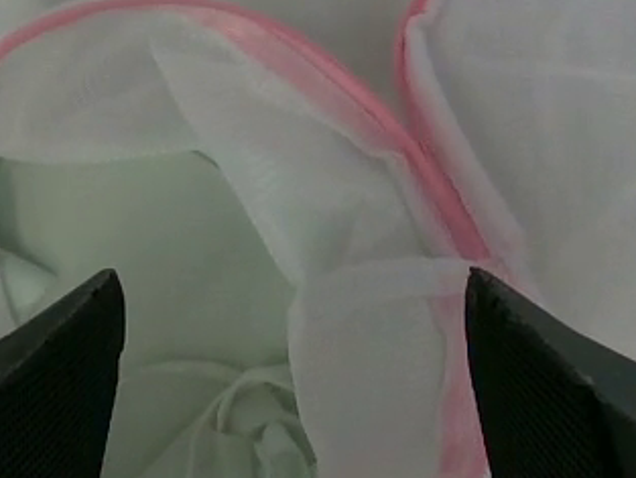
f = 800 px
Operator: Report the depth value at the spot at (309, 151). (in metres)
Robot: ~0.206 m.
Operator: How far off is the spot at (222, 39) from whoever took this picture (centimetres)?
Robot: ~20.3 cm.
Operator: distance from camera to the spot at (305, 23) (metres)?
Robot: ~0.250 m.
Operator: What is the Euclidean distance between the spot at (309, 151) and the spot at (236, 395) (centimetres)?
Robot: ~8.1 cm.
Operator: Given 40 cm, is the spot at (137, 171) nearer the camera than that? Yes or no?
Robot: Yes.
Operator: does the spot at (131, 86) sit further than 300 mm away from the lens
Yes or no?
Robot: No.
